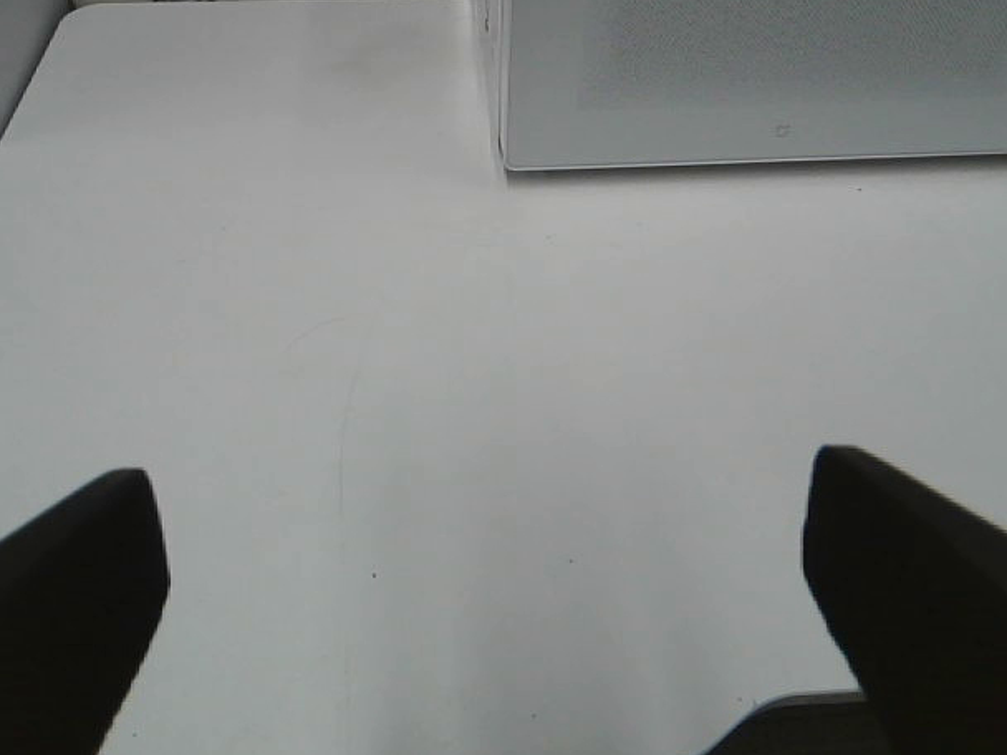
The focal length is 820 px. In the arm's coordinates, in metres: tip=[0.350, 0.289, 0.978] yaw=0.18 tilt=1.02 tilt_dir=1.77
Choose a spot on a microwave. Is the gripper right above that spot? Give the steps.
Microwave: at (620, 67)
Going straight down, the gripper lands: below the picture
Gap right in the picture: about 0.078 m
Gap up in the picture: about 0.368 m
Picture right, in the arm's axes = (cos(yaw), sin(yaw)) = (cos(0.18), sin(0.18)) = (0.984, 0.179)
Picture up, in the arm's axes = (-sin(yaw), cos(yaw)) = (-0.179, 0.984)
Move = gap right * picture right + gap up * picture up = 0.078 * (0.984, 0.179) + 0.368 * (-0.179, 0.984) = (0.011, 0.376) m
Goal = tip + move = (0.350, 0.289) + (0.011, 0.376) = (0.361, 0.665) m
Length of the move = sqrt(0.011^2 + 0.376^2) = 0.376 m
Lined up (within 0.02 m)? 0.376 >= 0.02, so no
